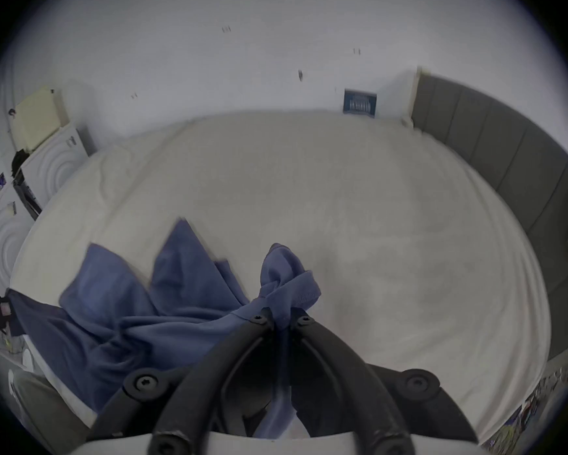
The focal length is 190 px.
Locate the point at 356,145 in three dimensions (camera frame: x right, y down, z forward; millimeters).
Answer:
(200, -224, 455)

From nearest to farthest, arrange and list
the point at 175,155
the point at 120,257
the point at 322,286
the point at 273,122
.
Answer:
the point at 322,286, the point at 120,257, the point at 175,155, the point at 273,122

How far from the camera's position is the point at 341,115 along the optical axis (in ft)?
2.344

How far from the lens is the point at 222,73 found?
68.6 cm

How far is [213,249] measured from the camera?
0.253 m

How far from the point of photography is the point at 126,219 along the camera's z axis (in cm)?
29.7

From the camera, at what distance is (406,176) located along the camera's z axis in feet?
1.157

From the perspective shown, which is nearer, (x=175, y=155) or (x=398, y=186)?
(x=398, y=186)

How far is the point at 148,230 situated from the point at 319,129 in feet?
1.840

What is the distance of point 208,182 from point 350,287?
325mm

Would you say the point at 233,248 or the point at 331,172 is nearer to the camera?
the point at 233,248

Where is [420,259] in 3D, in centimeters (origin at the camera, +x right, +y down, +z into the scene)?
(20.4, 4.6, 22.6)

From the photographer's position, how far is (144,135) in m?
0.742

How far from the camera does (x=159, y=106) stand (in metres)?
0.773

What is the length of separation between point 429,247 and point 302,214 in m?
0.217

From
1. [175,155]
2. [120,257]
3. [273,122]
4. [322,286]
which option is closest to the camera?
[322,286]

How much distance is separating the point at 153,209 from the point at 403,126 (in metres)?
0.959

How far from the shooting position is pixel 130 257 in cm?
24.0

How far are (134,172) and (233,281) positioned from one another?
0.504 m

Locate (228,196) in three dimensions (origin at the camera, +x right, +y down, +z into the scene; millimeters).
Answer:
(-102, -56, 325)

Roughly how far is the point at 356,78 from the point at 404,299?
99.1 centimetres

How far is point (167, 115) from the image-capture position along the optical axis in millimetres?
822

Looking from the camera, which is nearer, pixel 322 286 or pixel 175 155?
pixel 322 286
